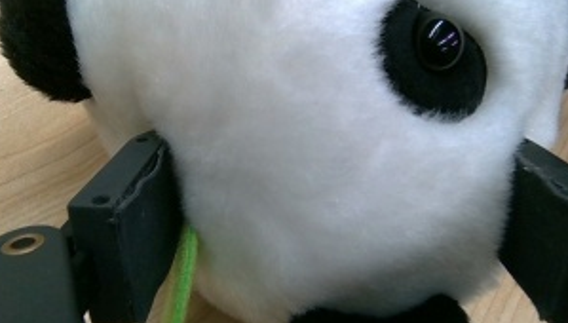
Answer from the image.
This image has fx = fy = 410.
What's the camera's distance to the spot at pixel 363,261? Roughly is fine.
It's about 0.07 m away.
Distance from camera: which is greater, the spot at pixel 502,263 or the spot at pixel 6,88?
Looks like the spot at pixel 6,88.
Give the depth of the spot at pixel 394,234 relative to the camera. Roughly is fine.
I'd say 0.08 m.
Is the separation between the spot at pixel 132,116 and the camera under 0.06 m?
No
